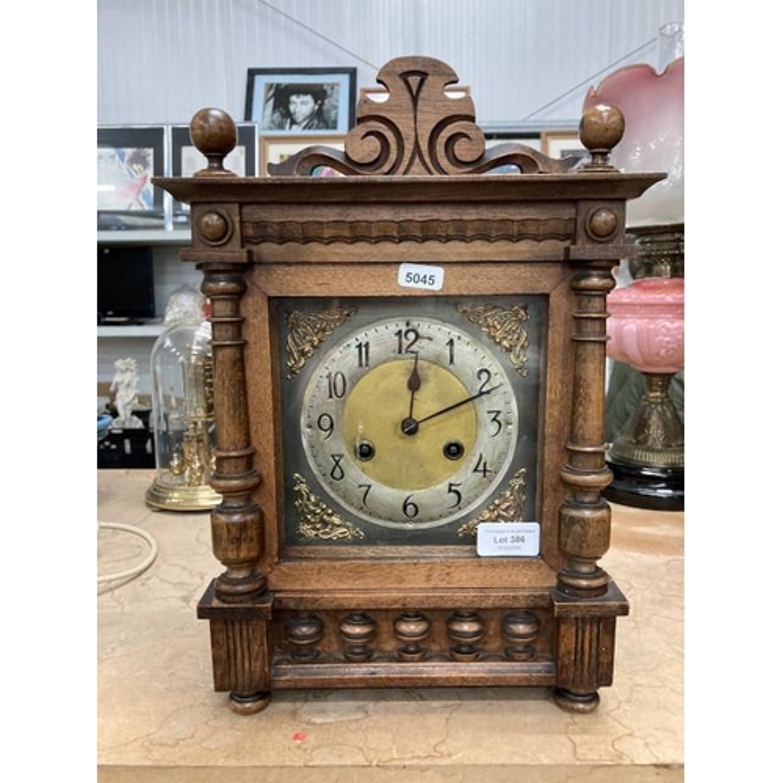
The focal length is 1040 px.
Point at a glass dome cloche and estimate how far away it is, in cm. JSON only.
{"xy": [184, 417], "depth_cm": 120.7}
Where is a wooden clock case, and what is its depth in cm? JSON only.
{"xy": [362, 254], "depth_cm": 76.0}
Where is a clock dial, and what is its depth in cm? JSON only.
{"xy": [409, 422], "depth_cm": 77.9}
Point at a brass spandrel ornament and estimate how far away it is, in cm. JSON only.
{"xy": [503, 329], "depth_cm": 77.5}
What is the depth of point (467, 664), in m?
0.78
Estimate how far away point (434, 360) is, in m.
0.78
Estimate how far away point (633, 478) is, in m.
1.12
